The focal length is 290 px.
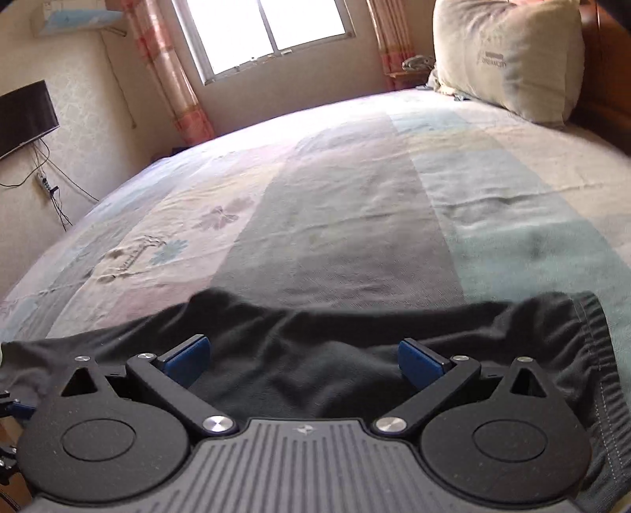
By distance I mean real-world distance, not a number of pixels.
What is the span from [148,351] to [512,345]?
0.914 ft

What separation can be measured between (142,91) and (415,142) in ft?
9.131

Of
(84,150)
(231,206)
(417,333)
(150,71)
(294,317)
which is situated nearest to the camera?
(417,333)

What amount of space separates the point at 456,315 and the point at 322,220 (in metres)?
0.203

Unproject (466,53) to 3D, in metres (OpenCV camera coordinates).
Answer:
(0.449, -0.611, 0.560)

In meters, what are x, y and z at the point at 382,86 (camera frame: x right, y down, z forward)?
(0.619, -1.506, 1.995)

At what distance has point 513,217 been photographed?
0.787ft

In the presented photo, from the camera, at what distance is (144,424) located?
5.0 cm

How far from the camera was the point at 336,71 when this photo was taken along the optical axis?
1997mm

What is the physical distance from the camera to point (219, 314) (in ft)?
0.762

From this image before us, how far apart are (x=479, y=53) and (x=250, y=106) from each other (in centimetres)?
219.8

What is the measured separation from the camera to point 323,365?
17.7 centimetres

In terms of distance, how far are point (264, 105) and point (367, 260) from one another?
249.8 centimetres

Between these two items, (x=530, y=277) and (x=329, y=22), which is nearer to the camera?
(x=530, y=277)

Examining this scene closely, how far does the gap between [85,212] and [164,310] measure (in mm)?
2142

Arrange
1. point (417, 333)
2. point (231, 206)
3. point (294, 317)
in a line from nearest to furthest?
1. point (417, 333)
2. point (294, 317)
3. point (231, 206)

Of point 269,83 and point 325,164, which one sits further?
point 269,83

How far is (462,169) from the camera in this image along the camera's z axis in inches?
13.65

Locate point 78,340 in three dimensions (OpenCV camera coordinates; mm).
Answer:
(-278, 84, 272)

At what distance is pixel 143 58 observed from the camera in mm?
1886

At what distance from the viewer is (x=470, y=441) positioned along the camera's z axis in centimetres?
4.6

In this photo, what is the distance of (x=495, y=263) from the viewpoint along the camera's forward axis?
8.03 inches

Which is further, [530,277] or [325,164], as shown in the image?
[325,164]
